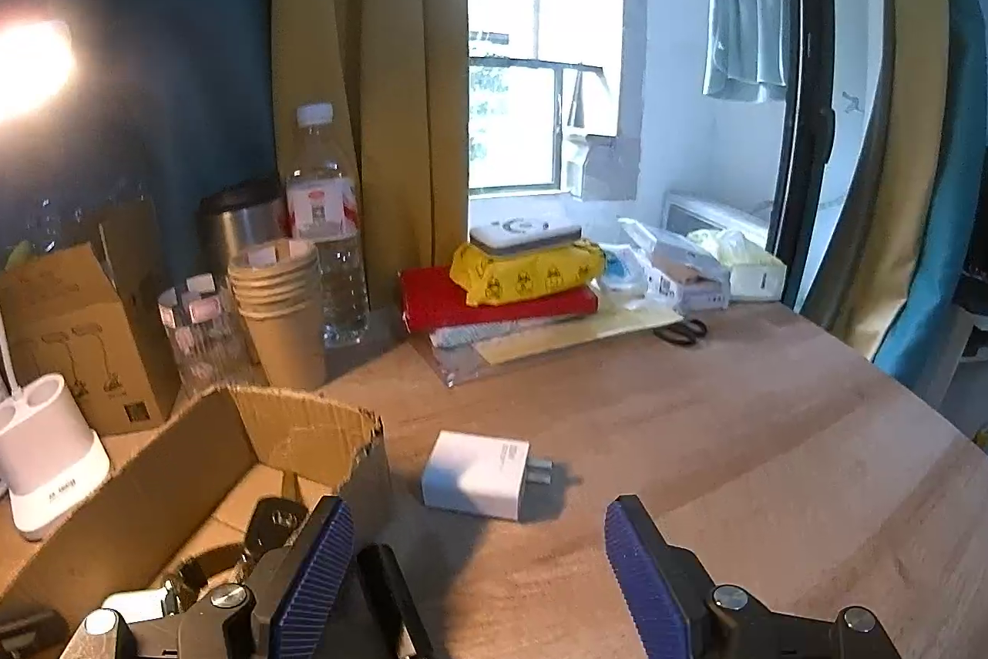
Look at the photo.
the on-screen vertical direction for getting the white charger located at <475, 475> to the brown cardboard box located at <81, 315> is up
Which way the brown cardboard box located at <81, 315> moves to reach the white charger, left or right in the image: right.
